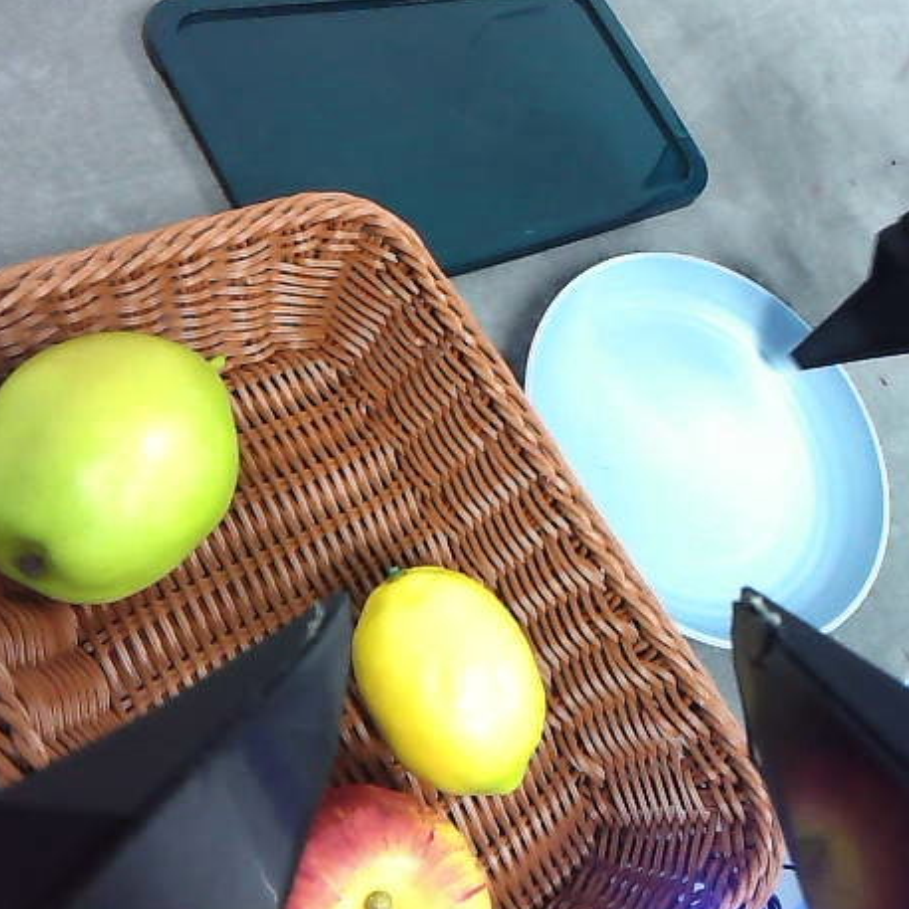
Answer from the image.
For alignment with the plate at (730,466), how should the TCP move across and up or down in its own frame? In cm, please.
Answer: 9.4 cm to the right and 10.0 cm down
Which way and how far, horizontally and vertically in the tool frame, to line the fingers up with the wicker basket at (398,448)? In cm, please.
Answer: 5.8 cm to the left and 5.9 cm down
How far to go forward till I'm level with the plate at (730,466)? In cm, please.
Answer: ~30.5 cm
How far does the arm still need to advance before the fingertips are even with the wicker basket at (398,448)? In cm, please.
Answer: ~22.3 cm
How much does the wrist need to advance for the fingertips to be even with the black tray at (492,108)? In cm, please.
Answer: ~39.4 cm
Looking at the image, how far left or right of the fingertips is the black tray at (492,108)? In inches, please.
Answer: 1.1 in to the left
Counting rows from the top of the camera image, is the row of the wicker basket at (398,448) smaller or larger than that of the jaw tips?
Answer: smaller
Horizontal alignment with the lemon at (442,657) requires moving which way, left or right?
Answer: left
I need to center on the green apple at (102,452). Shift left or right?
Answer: left
